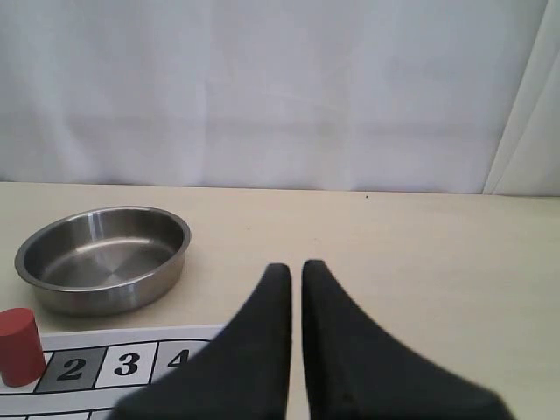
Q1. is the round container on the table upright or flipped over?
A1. it's sitting upright with its open side facing up.

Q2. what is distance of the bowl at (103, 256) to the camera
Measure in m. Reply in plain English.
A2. Approximately 0.525 metres.

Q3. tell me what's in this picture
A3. a dark gripper reaches over a light wooden table that has a metal bowl, a small red object and a black and white numbered board on it, with a pale curtain-like backdrop behind.

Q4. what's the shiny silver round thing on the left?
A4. it's a metal bowl.

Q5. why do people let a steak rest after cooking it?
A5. resting helps the meat hold onto its juices when you cut it.

